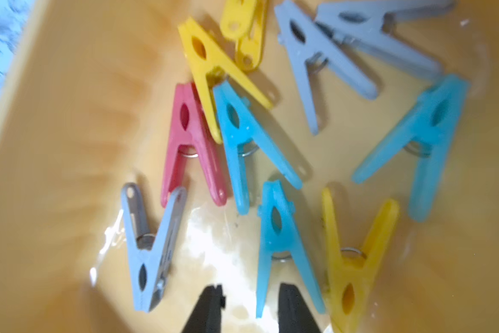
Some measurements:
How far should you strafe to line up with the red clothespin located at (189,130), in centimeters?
left: 2.9 centimeters
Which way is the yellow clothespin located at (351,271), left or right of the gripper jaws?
right
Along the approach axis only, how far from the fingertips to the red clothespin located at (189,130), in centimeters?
5.8 centimeters
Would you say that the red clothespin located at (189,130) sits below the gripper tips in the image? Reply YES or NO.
NO
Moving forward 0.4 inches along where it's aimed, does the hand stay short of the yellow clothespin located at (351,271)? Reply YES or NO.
YES
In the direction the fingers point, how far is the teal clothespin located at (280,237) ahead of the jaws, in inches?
1.2 inches
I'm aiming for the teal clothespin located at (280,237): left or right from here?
right
